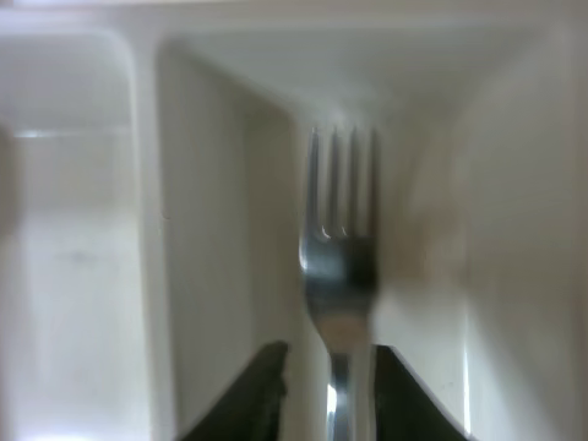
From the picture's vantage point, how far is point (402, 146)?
0.433ft

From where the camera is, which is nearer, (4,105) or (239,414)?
(239,414)

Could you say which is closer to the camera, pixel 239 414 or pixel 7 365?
pixel 239 414

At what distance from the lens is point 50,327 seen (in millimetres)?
141

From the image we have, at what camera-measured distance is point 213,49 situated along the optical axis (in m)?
0.099

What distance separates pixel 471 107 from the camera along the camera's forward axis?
12.2 cm

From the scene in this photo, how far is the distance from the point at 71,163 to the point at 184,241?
0.220 ft

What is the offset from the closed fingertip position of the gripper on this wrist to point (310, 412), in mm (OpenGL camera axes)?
(-1, -31, -41)

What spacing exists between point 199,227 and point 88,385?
0.255 feet

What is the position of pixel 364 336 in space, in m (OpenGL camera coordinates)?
(0.024, -0.039, -0.133)

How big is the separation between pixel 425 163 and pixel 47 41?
110 millimetres

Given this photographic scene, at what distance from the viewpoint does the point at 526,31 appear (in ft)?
0.295

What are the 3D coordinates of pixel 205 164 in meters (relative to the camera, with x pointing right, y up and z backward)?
(-0.024, 0.015, -0.111)

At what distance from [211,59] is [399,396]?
0.292 ft

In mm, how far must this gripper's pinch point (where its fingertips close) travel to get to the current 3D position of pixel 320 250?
45

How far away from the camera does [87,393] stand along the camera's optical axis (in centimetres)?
14.0

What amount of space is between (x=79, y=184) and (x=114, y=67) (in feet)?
0.172

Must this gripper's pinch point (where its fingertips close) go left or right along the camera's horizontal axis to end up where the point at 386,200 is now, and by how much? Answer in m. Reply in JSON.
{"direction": "right", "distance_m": 0.024}

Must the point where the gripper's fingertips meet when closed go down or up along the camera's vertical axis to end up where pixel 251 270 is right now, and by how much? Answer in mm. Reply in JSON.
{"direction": "up", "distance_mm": 18}

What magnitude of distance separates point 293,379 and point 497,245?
80 mm

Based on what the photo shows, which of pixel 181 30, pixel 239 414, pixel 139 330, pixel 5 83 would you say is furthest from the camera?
pixel 139 330

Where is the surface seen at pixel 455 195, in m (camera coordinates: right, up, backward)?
(0.055, 0.009, -0.131)

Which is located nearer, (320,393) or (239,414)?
(239,414)

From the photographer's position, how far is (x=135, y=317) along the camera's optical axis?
0.459 feet

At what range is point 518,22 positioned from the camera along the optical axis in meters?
0.088

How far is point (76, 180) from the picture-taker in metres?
0.141

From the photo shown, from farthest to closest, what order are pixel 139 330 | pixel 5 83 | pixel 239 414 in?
pixel 139 330
pixel 5 83
pixel 239 414
